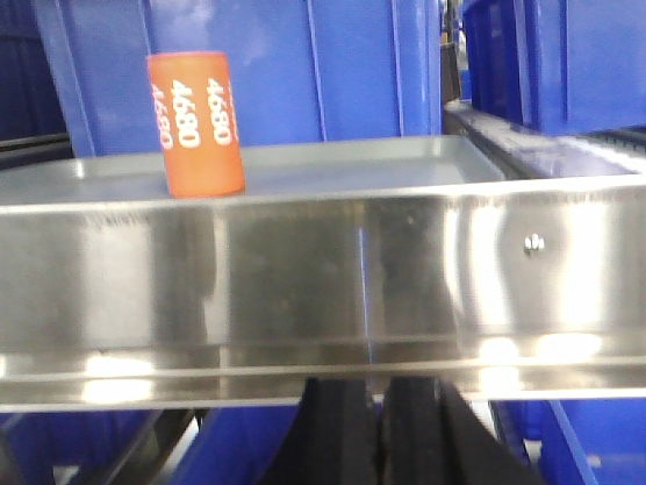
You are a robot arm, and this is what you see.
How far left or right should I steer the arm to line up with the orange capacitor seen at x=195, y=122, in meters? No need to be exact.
0.10 to the left

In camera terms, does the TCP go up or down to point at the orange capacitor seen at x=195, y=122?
up

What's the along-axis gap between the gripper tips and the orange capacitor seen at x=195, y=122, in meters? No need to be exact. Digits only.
0.24

